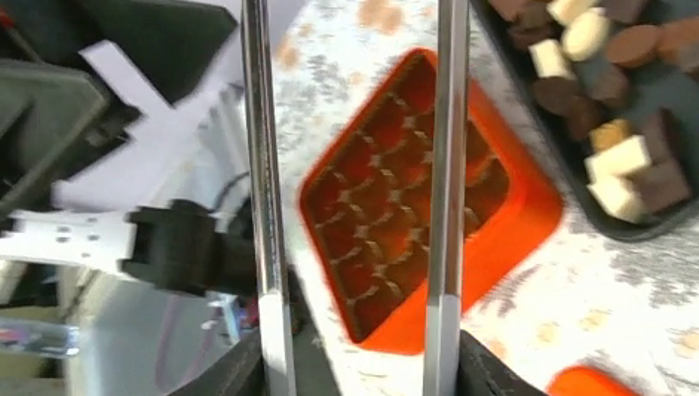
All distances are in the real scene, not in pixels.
A straight line from the spot at pixel x=606, y=252 to the spot at pixel x=284, y=123 would be 0.44 meters long.
The estimated depth of the spot at pixel x=247, y=381 from the camera is 0.11 meters.
The spot at pixel x=481, y=17 appears at a camera distance of 0.53 meters.
Relative to the camera, the spot at pixel x=674, y=232 sits at a depth of 0.38 meters.
The range from the camera to the spot at pixel x=284, y=123 is 0.76 meters.
The distance between the lens and the spot at pixel x=606, y=252 is 0.41 meters.
The spot at pixel x=493, y=143 has a depth from the camera of 0.44 meters.
